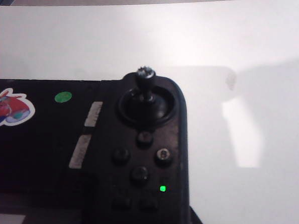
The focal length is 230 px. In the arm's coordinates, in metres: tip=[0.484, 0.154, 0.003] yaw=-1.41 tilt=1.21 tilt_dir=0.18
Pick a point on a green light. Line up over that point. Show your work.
Green light: pixel (162, 188)
Spot straight below the gripper: (138, 208)
Offset right in the image ≈ 0.011 m
Offset up in the image ≈ 0.003 m
Image right, in the arm's axes = (cos(yaw), sin(yaw)) = (cos(-1.41), sin(-1.41)) = (0.160, -0.987)
Image up, in the arm's axes = (-sin(yaw), cos(yaw)) = (0.987, 0.160)
Move = offset right · image right + offset up · image up = 0.011 · (0.160, -0.987) + 0.003 · (0.987, 0.160) = (0.005, -0.010) m
Goal = tip + move = (0.484, 0.154) + (0.005, -0.010) = (0.489, 0.144) m
Distance to move = √(0.005² + (-0.010)²) = 0.011 m
Already lined up (within 0.02 m)? 0.011 < 0.02, so yes
